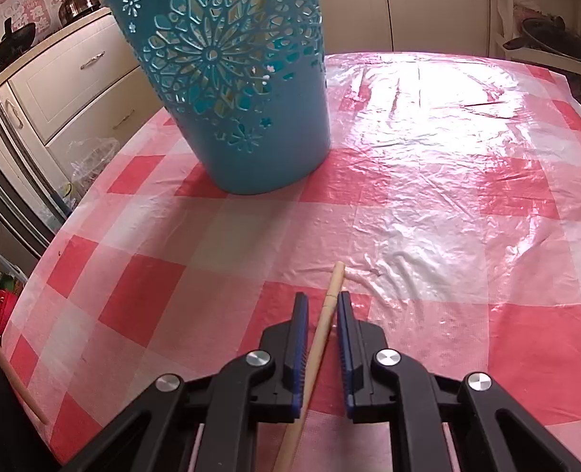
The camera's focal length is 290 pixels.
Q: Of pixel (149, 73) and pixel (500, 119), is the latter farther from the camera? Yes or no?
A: yes
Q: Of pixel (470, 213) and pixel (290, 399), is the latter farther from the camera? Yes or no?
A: no
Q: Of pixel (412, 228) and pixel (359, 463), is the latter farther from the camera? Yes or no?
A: no
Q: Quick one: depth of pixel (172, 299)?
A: Looks like 158 mm.
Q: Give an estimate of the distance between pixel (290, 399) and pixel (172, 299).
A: Around 112 mm.
